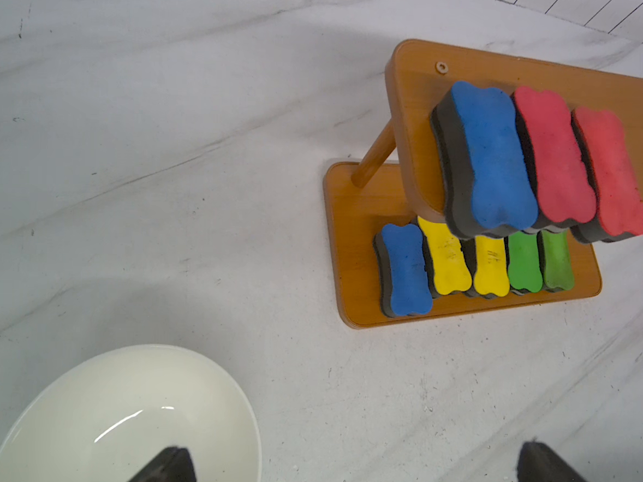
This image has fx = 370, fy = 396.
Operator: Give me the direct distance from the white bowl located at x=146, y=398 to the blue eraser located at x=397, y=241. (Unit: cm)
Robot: 20.5
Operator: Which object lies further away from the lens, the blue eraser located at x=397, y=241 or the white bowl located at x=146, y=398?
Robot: blue eraser
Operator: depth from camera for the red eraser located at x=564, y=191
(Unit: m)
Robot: 0.181
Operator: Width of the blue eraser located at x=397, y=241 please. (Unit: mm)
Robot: 37
